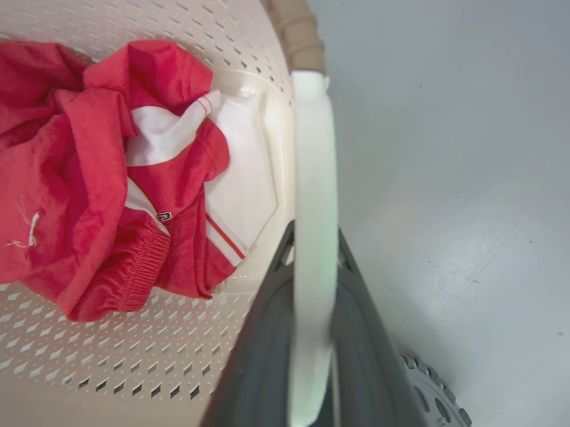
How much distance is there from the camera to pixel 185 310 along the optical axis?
25.6 centimetres

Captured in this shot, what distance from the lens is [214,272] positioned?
0.254 metres

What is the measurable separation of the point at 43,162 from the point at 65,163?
1.3cm

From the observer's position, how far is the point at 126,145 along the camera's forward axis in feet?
0.691

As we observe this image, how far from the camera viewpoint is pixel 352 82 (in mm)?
269

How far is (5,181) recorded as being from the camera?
19.8 cm

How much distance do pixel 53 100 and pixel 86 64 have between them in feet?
0.125

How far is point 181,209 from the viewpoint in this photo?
0.733 feet

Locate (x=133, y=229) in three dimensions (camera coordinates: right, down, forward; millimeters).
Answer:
(-107, 11, 214)

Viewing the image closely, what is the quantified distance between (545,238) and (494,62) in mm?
177

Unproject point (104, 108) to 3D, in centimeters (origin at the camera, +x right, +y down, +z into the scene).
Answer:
(-11.6, -6.8, 19.2)

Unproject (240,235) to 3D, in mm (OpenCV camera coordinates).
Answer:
(-39, 18, 255)

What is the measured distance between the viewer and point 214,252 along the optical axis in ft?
0.826

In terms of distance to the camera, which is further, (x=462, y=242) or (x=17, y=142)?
(x=462, y=242)

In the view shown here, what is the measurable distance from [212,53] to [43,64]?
0.399ft

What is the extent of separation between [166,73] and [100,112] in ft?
0.176

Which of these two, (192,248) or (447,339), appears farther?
(447,339)

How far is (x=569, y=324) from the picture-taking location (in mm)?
276

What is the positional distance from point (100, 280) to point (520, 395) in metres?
0.452

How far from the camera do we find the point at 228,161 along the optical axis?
23.5cm
